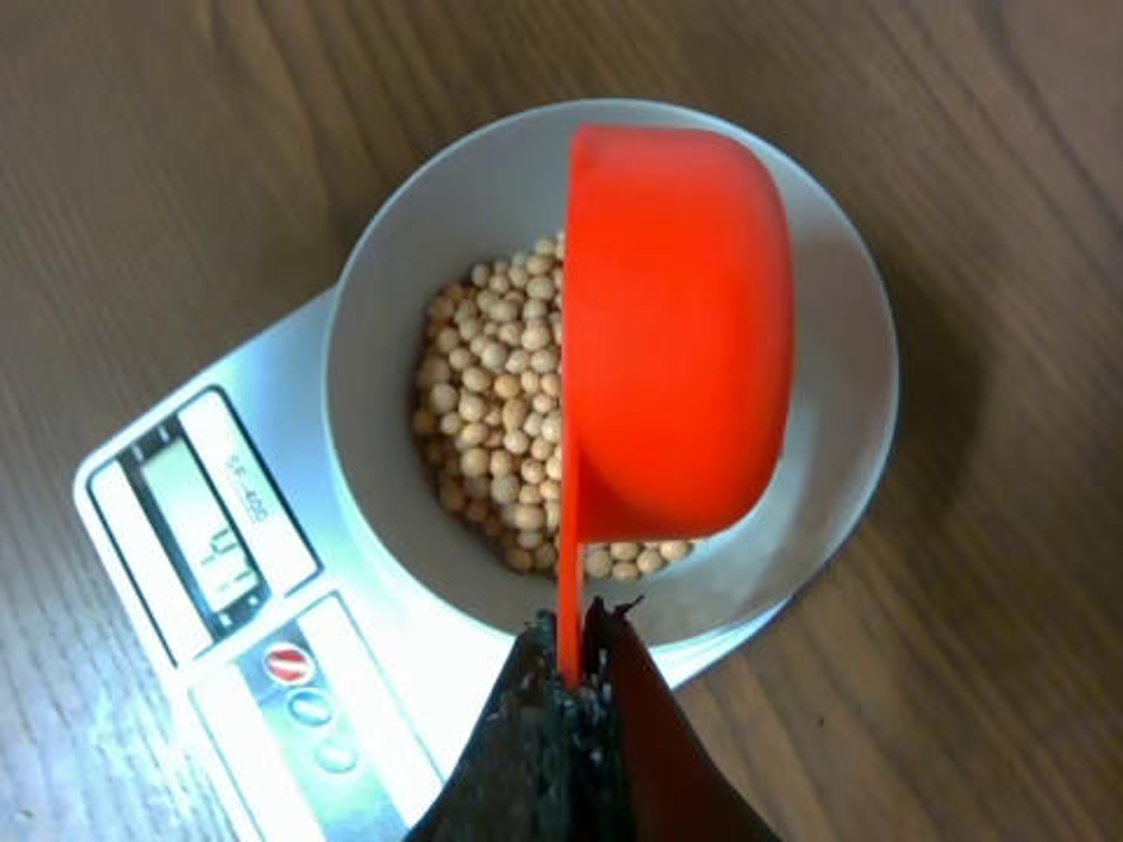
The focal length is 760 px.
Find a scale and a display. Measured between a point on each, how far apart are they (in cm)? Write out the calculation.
Scale: pixel (298, 639), depth ~ 21.7 cm
Display: pixel (195, 515), depth ~ 22.7 cm
Offset across the image ~ 4.8 cm
Depth offset = 22.7 - 21.7 = 1.0 cm
Total distance = sqrt(offset across the image**2 + depth offset**2) = sqrt(4.8**2 + 1.0**2) = 4.9 cm
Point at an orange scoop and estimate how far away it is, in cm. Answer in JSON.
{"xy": [679, 328], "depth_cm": 9.2}
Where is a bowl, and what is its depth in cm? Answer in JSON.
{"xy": [480, 199], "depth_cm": 18.3}
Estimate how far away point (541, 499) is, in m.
0.187
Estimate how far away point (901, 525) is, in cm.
22.8
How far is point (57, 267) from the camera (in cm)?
26.6
